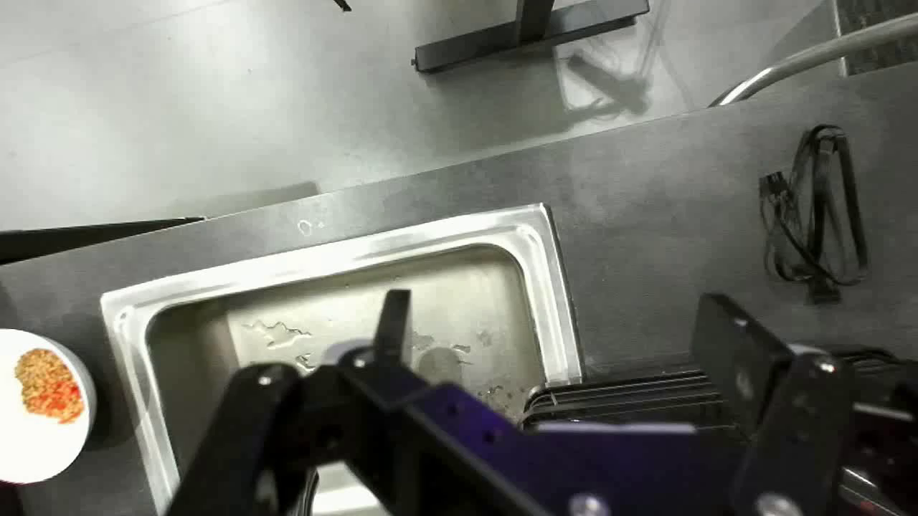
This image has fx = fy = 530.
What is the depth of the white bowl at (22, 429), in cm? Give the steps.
True size ≈ 17.9 cm
Opposite edges: (48, 338), (48, 479)
Size in pixels = 479 - 338 = 141 px
Distance from the camera = focal length * true size / size in pixels = 530 * 17.9 / 141 = 67.3 cm
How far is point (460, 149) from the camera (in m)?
1.456
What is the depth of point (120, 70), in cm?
152.7
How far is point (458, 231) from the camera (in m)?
0.590
